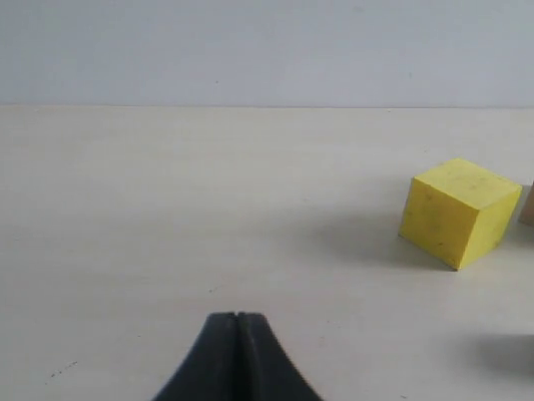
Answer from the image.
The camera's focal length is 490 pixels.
In the photo, does the yellow cube at x=461, y=205 sit to the right or to the left of the fingertips?
Answer:
Right.
Would the gripper fingertips undershoot the yellow cube at x=461, y=205 given a forward move of 39 cm? (yes/no)
Answer:
No.
